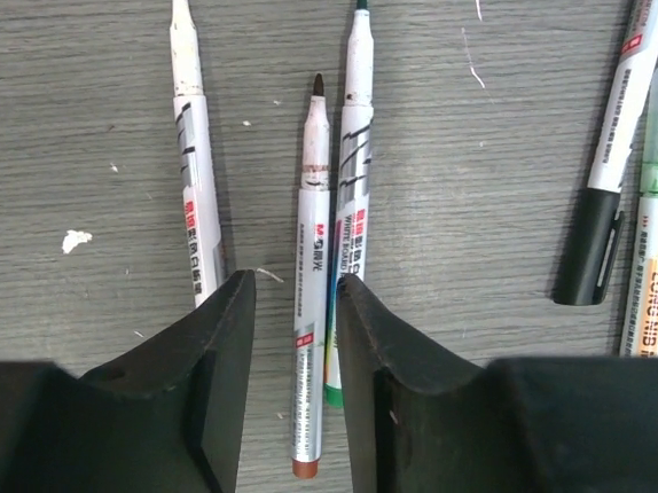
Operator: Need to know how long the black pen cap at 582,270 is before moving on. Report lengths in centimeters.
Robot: End to end, the black pen cap at 582,270 spans about 3.9 centimeters.
